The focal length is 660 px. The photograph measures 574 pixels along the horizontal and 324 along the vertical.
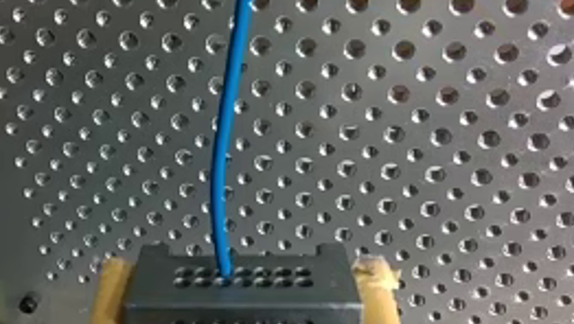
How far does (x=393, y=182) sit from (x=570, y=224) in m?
0.084

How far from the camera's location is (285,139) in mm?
312

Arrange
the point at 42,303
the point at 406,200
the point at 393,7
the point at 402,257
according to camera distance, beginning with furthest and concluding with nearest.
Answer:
the point at 42,303, the point at 402,257, the point at 406,200, the point at 393,7

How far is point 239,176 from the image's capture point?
0.329 m

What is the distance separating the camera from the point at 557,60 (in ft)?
0.915

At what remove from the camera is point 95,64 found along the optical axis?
0.994 feet

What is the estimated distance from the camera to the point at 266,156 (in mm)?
320

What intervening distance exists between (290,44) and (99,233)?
0.156 metres

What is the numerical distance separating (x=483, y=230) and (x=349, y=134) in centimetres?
8.2

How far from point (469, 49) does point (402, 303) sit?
0.476ft

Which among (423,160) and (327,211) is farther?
(327,211)

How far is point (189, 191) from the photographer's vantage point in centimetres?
33.9

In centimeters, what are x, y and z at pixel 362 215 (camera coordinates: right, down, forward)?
(3.8, 2.7, 33.1)

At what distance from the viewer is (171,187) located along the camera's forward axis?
0.335 m

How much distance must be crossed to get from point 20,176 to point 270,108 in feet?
0.474

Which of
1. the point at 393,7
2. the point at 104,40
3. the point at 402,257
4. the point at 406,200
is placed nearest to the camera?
the point at 393,7

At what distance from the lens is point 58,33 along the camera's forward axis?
0.297 meters

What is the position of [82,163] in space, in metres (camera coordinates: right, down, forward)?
(-0.106, 0.000, 0.334)

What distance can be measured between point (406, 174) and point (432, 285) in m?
0.071

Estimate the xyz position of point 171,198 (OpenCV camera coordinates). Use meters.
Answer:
(-0.060, 0.019, 0.339)

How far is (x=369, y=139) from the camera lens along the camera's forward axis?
0.307m

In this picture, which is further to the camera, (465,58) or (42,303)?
(42,303)

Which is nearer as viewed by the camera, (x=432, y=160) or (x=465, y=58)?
(x=465, y=58)
